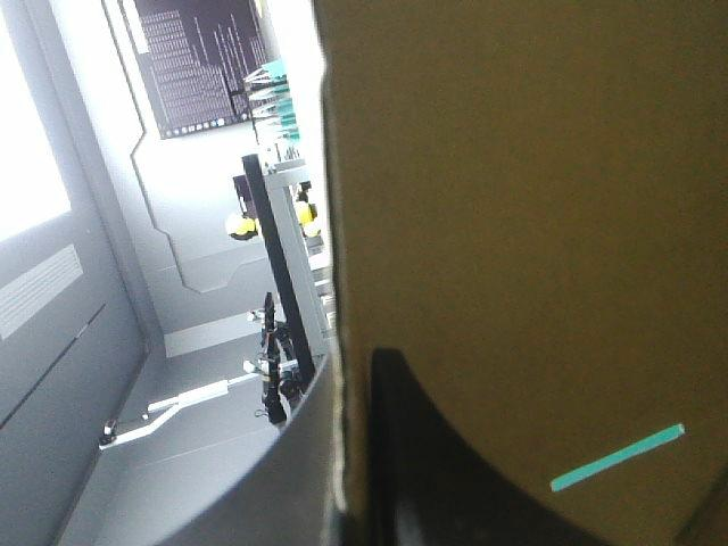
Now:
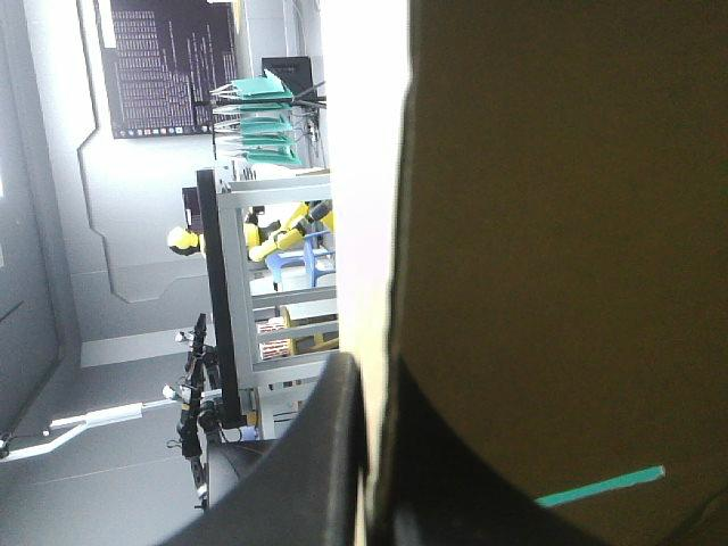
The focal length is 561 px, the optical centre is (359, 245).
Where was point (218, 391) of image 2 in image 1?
[294, 362]
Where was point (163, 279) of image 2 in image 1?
[227, 266]
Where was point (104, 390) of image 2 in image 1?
[190, 377]
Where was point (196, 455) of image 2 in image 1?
[282, 421]
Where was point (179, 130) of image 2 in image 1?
[220, 122]
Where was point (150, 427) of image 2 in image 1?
[237, 402]
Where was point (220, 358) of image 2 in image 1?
[291, 332]
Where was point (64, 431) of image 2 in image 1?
[161, 413]
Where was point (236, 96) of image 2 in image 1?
[268, 79]
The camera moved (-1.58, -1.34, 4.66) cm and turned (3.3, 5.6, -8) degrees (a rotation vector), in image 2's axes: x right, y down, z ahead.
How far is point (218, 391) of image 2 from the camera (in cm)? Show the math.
Same point in image 1: (294, 362)
Lens distortion: small
Corrected for the turn = (294, 362) rotated by (-3.3, -5.6, 8) degrees = (218, 384)
Parallax in y = 384 - 391 = -7 px, too small to triangulate
Depth by eye ≈ 201.1 cm
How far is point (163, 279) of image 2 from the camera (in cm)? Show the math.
Same point in image 1: (227, 266)
Lens distortion: small
Corrected for the turn = (227, 266) rotated by (-3.3, -5.6, 8) degrees = (163, 276)
Parallax in y = 276 - 279 = -3 px, too small to triangulate
Depth by eye ≈ 511.3 cm
